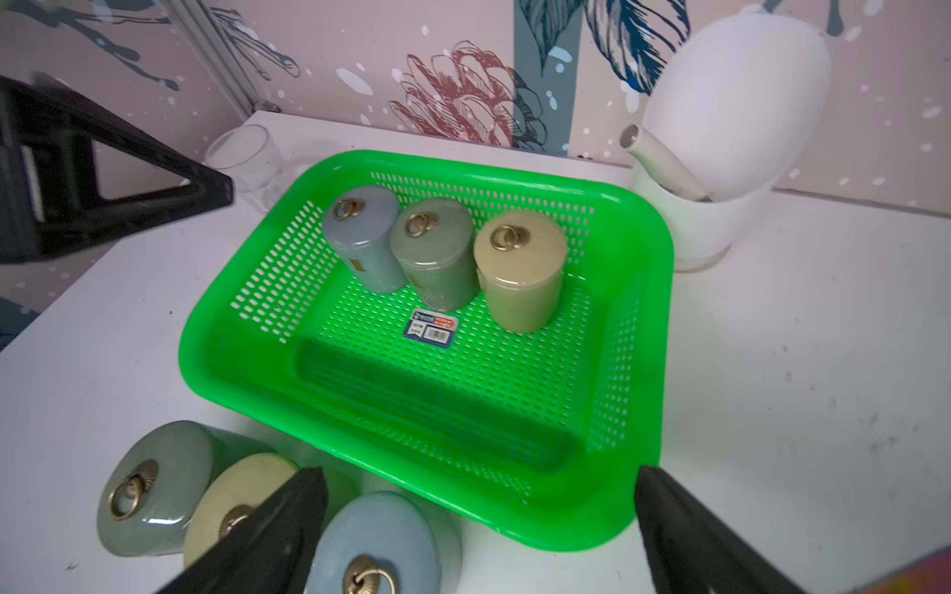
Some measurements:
the basket at (513, 425) physical width = 0.27 m
real length of the tea canister at (520, 242) = 0.11 m
larger by longest dimension, the green canister at (431, 233) vs the basket at (513, 425) = the basket
object width the tea canister at (520, 242) = 0.07 m
